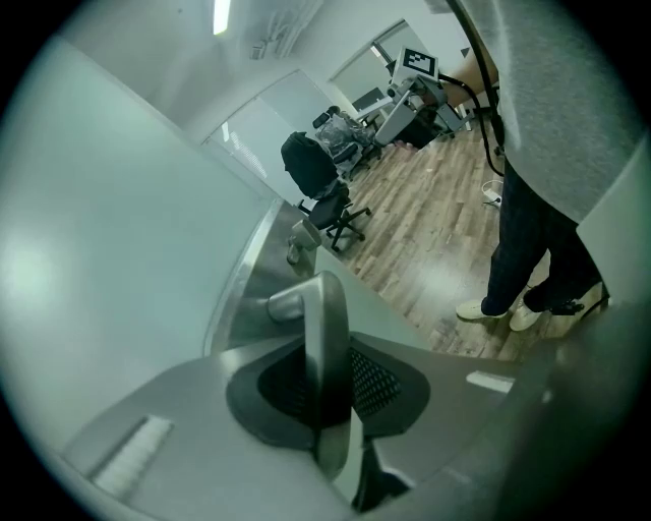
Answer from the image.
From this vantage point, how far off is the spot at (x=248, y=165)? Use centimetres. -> 213.0
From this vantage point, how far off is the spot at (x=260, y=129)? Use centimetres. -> 205.6
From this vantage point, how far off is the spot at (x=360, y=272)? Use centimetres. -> 133.4
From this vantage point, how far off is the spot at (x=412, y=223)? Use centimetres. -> 121.0
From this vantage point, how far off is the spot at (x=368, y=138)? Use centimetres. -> 208.8
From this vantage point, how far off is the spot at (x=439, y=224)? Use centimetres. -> 102.0
